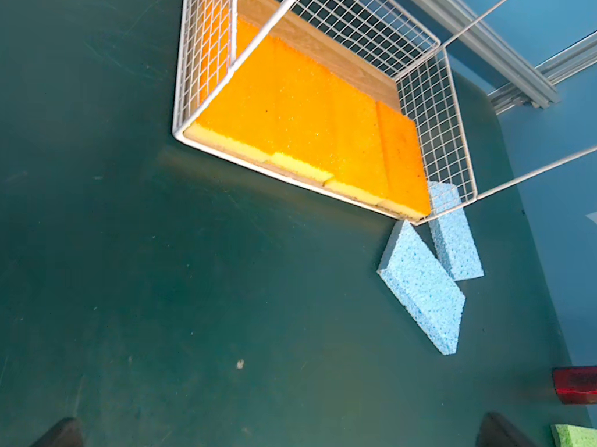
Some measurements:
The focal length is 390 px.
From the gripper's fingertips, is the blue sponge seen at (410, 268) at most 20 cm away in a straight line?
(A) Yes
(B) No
B
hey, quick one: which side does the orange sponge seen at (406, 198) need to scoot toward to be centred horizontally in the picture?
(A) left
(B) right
A
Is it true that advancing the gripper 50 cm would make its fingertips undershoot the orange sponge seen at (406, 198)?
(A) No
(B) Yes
A
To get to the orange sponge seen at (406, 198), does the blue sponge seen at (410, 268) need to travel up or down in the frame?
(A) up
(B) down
A
